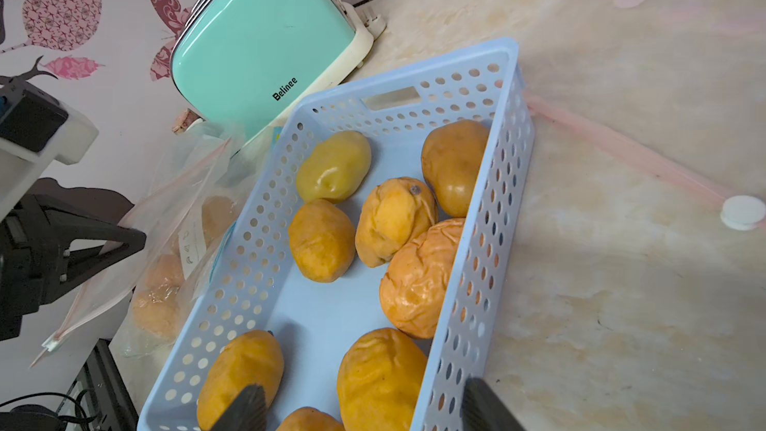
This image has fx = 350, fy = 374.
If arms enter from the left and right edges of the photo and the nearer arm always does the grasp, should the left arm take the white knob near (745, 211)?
no
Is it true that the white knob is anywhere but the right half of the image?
no
